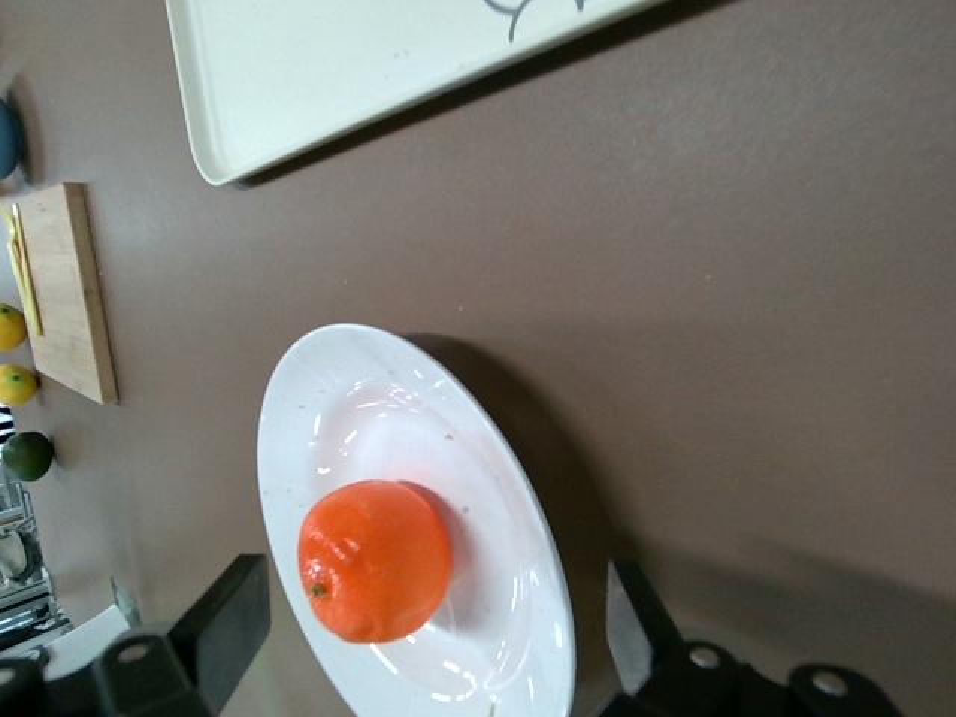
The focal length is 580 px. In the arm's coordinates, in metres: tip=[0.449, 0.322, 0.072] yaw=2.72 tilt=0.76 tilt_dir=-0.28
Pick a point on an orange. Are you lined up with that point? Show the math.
Orange: at (374, 541)
Where the gripper would land if lowered vertically: (599, 479)
Gap right in the picture ≈ -0.083 m
Gap up in the picture ≈ -0.036 m
Picture right, in the arm's axes = (cos(yaw), sin(yaw)) = (cos(2.72), sin(2.72)) = (-0.912, 0.409)
Picture up, in the arm's axes = (-sin(yaw), cos(yaw)) = (-0.409, -0.912)
Move = gap right · picture right + gap up · picture up = -0.083 · (-0.912, 0.409) + (-0.036) · (-0.409, -0.912) = (0.090, -0.001) m
Target = tip + move = (0.449, 0.322) + (0.090, -0.001) = (0.539, 0.321) m
Distance to move = √(0.090² + (-0.001)²) = 0.090 m
Lined up (within 0.02 m)? 0.090 ≥ 0.02, so no
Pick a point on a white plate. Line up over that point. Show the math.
White plate: at (360, 407)
Where the gripper would land if lowered vertically: (599, 479)
Gap right in the picture ≈ -0.135 m
Gap up in the picture ≈ 0.006 m
Picture right, in the arm's axes = (cos(yaw), sin(yaw)) = (cos(2.72), sin(2.72)) = (-0.912, 0.409)
Picture up, in the arm's axes = (-sin(yaw), cos(yaw)) = (-0.409, -0.912)
Move = gap right · picture right + gap up · picture up = -0.135 · (-0.912, 0.409) + 0.006 · (-0.409, -0.912) = (0.121, -0.061) m
Target = tip + move = (0.449, 0.322) + (0.121, -0.061) = (0.570, 0.261) m
Distance to move = √(0.121² + (-0.061)²) = 0.136 m
Lined up to begin with (within 0.02 m)? 0.136 ≥ 0.02, so no
